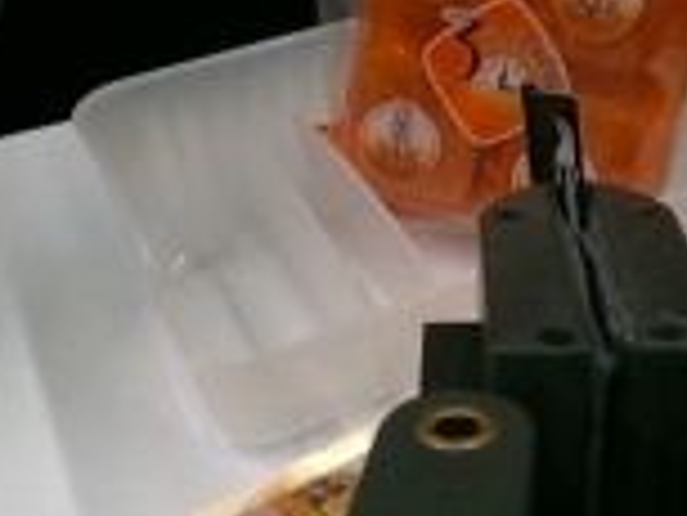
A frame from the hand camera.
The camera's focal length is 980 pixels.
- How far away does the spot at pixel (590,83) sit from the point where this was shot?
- About 38.0cm.
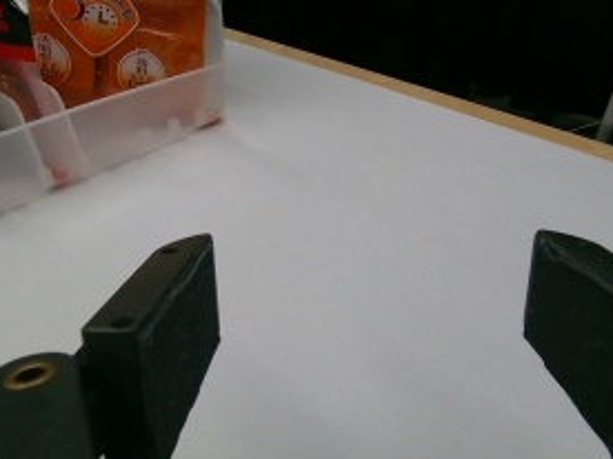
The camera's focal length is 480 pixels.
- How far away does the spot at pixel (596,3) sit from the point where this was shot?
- About 171.9cm.
